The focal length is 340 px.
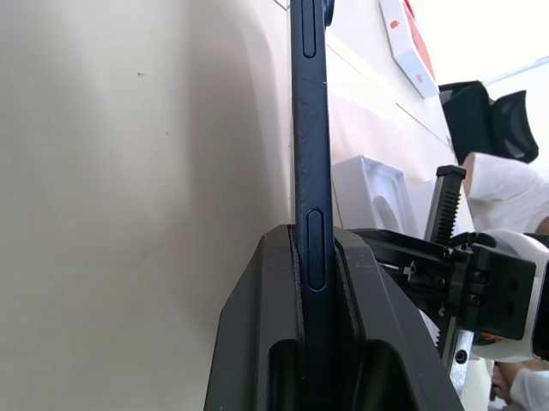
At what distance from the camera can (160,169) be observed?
4.27 inches

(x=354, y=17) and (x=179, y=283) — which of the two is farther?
(x=354, y=17)

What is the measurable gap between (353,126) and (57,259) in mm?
230

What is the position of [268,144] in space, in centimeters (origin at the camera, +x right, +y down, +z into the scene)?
(-0.3, -3.0, 16.1)

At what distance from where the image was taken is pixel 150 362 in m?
0.091

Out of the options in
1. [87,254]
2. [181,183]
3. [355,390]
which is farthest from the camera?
[181,183]

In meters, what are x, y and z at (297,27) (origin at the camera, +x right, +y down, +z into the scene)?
(0.006, -0.047, 0.089)

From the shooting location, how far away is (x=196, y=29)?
0.452 feet

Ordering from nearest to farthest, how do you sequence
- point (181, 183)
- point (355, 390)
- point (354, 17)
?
1. point (355, 390)
2. point (181, 183)
3. point (354, 17)

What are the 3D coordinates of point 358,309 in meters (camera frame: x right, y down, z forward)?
(0.015, 0.019, 0.061)

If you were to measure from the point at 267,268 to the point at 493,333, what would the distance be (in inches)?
5.43

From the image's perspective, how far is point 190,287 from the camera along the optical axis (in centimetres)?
10.7

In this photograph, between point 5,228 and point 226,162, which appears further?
point 226,162

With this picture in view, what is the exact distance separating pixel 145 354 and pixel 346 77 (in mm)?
258

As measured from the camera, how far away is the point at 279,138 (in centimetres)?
17.1

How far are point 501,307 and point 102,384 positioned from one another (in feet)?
0.528

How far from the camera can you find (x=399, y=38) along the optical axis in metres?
0.435

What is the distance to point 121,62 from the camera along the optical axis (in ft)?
0.345

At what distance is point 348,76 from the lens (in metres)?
0.282

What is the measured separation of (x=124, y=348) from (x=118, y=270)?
0.020 m

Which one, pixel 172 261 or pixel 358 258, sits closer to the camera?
pixel 358 258

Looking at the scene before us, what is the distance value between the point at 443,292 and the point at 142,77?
158mm

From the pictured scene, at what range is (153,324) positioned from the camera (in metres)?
0.094
